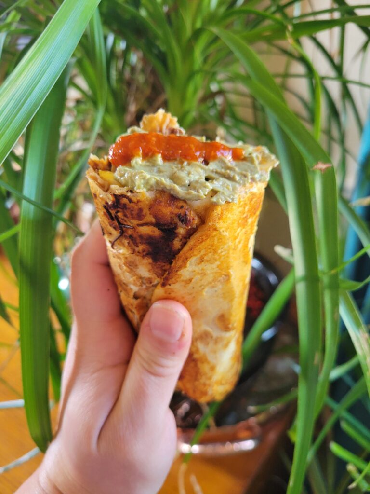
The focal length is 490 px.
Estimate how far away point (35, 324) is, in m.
0.251
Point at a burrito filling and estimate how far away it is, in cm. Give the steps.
Location: (184, 165)
Edges: (91, 159), (274, 165)
Size in the image = √((274 - 91)² + (165 - 159)²) = 183 px
Physical size ≈ 8.7 cm
Distance from the camera = focal length · physical size / size in the image = 490 · 8.7 / 183 = 23.3 cm
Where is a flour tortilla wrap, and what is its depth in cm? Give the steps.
Location: (183, 268)
Edges: (106, 159), (237, 378)
Size in the image = √((237 - 106)² + (378 - 159)²) = 255 px
Physical size ≈ 12.9 cm
Distance from the camera = focal length · physical size / size in the image = 490 · 12.9 / 255 = 24.8 cm
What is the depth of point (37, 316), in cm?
25.1
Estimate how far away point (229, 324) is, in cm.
28.3
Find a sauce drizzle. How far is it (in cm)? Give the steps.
Location: (169, 148)
Edges: (110, 147), (243, 150)
Size in the image = √((243 - 110)² + (150 - 147)²) = 133 px
Physical size ≈ 6.3 cm
Distance from the camera = focal length · physical size / size in the image = 490 · 6.3 / 133 = 23.2 cm
